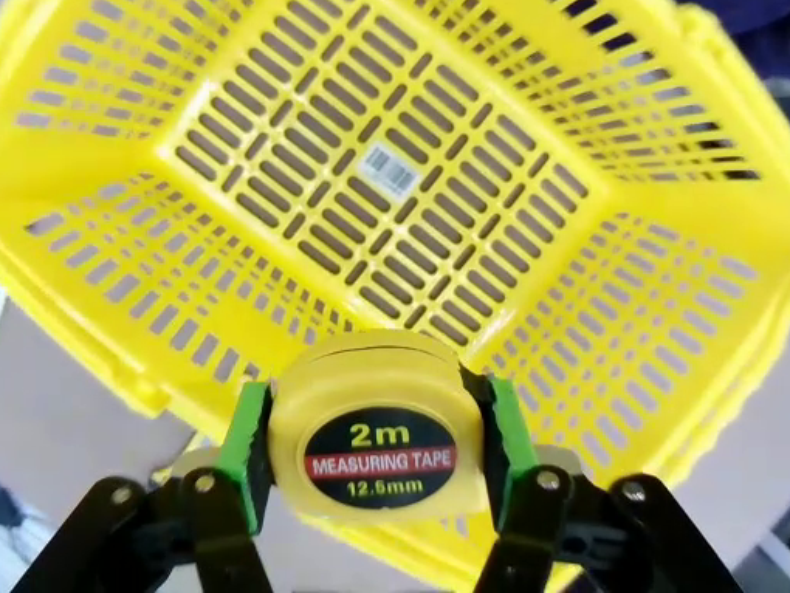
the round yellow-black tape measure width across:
5 cm
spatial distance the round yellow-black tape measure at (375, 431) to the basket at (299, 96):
28 cm
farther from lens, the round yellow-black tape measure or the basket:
The basket
